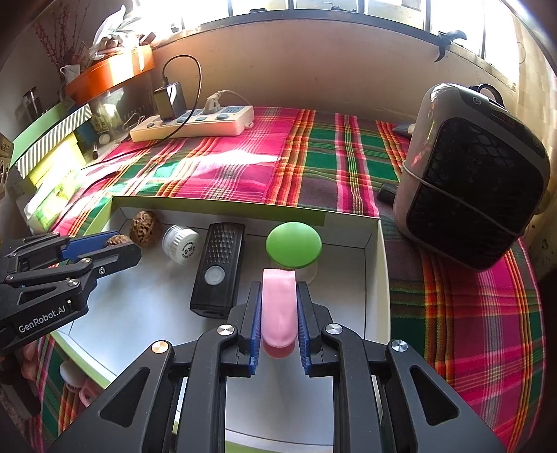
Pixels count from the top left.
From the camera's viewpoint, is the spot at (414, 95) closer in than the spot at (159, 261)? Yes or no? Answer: no
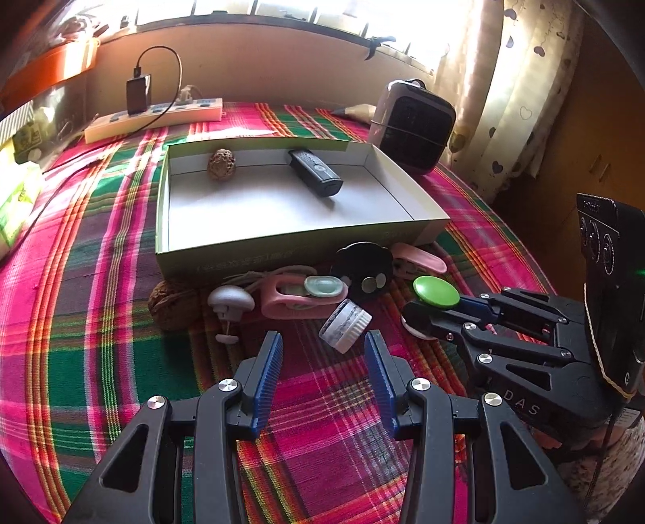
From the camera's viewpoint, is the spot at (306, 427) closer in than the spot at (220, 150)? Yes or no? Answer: yes
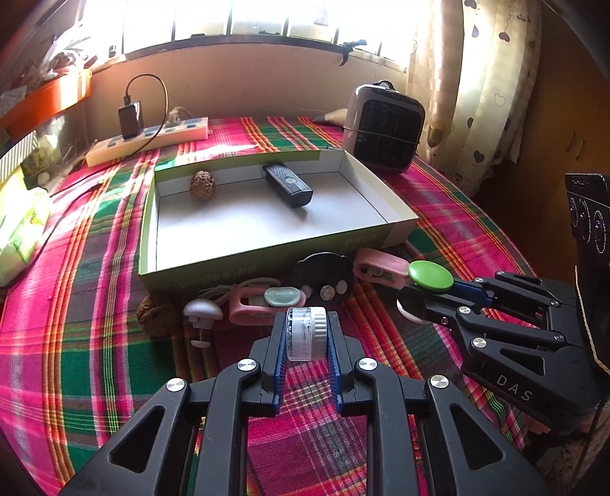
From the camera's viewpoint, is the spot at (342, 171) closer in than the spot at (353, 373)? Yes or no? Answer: no
